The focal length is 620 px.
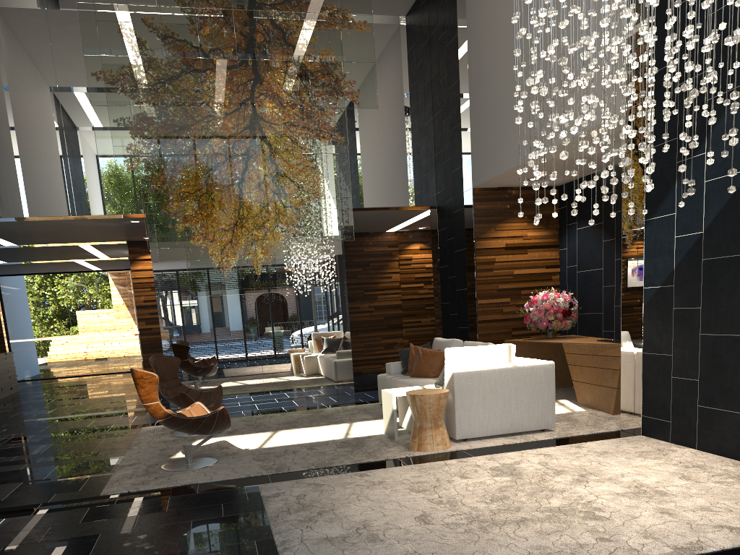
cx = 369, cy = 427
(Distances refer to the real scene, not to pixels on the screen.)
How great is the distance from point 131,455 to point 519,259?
580 centimetres

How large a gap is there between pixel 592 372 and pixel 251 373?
4944mm

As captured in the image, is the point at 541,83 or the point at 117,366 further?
the point at 117,366

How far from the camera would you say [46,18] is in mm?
8066

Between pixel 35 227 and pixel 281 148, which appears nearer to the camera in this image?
pixel 281 148

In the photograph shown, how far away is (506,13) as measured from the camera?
708cm

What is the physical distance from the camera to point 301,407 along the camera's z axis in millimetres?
8732

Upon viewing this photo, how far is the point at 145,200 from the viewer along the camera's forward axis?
7.87 meters

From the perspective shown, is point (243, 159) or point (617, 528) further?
point (243, 159)

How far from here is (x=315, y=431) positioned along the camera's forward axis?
6798mm

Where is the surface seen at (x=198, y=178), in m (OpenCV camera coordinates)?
(-2.20, -3.18, 7.97)

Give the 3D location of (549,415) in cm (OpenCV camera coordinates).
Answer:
(172, -11, 596)

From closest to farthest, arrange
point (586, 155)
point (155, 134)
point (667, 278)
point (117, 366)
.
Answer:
point (667, 278)
point (586, 155)
point (155, 134)
point (117, 366)

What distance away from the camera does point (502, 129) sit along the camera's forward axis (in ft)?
24.4

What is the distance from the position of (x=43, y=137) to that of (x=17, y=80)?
0.73 m

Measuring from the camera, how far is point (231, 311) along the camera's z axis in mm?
9229

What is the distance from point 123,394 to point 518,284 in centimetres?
764

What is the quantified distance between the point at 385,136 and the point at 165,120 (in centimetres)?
326

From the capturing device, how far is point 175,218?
7986 mm

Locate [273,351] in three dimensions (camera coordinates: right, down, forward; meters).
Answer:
(-1.47, -1.15, 9.47)

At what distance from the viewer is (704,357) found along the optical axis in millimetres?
4786

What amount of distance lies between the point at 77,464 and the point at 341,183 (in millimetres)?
5008

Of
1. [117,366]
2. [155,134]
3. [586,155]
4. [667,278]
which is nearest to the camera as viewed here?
[667,278]
